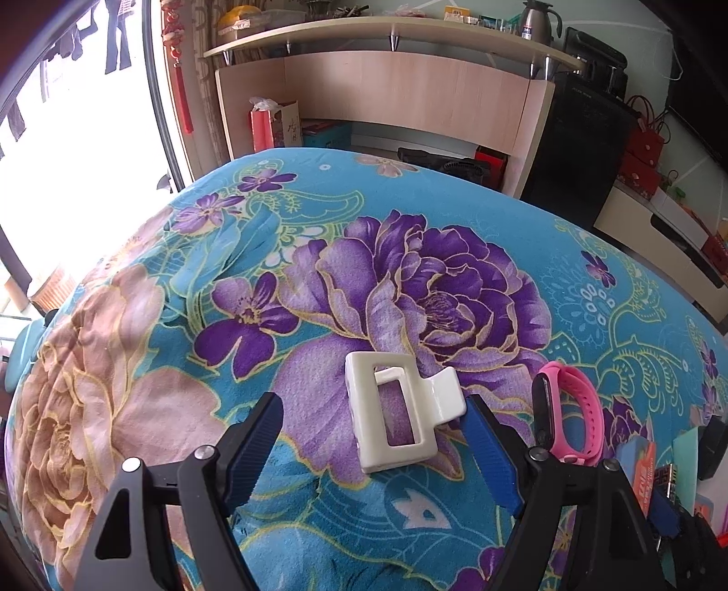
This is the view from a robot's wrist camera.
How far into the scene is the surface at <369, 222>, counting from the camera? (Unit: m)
0.226
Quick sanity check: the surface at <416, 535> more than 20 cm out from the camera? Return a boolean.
false
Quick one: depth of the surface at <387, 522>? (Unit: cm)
10.2
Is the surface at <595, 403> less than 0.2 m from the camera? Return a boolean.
true
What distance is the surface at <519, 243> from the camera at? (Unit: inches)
8.7
